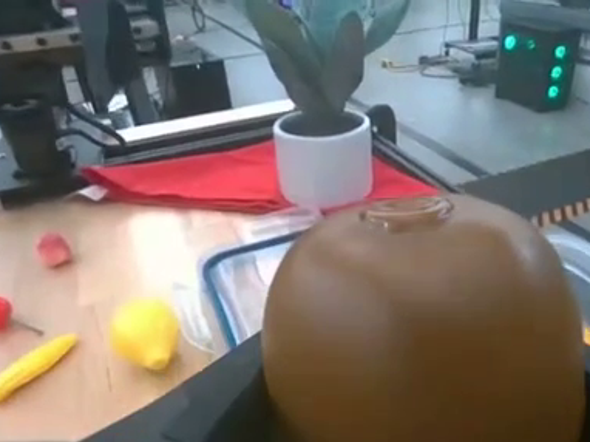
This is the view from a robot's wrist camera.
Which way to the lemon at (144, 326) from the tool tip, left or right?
left
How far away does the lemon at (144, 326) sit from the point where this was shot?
~32.2 centimeters
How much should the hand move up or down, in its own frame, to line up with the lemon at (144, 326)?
down 8.7 centimeters
